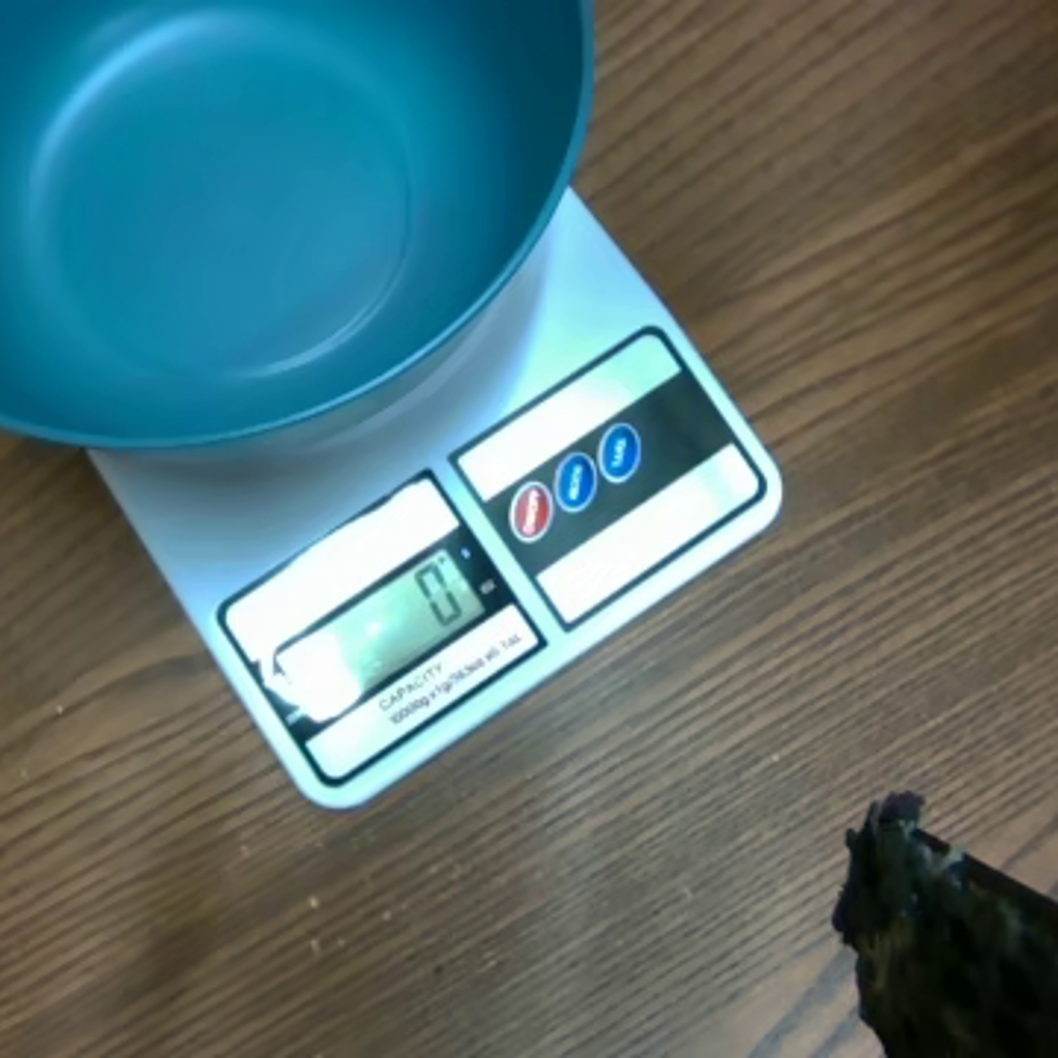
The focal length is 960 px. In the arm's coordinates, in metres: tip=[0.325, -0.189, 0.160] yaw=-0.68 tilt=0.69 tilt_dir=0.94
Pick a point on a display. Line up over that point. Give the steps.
Display: pixel (421, 606)
Going straight down, the gripper lands at: (429, 803)
Offset right in the picture ≈ -0.002 m
Offset up in the picture ≈ 0.050 m
Picture right, in the arm's axes = (cos(yaw), sin(yaw)) = (cos(-0.68), sin(-0.68)) = (0.778, -0.629)
Picture up, in the arm's axes = (-sin(yaw), cos(yaw)) = (0.629, 0.778)
Move = offset right × picture right + offset up × picture up = -0.002 × (0.778, -0.629) + 0.050 × (0.629, 0.778) = (0.030, 0.040) m
Goal = tip + move = (0.325, -0.189) + (0.030, 0.040) = (0.355, -0.149) m
Distance to move = √(0.030² + 0.040²) = 0.050 m
Lined up already (within 0.02 m)? 0.050 ≥ 0.02, so no
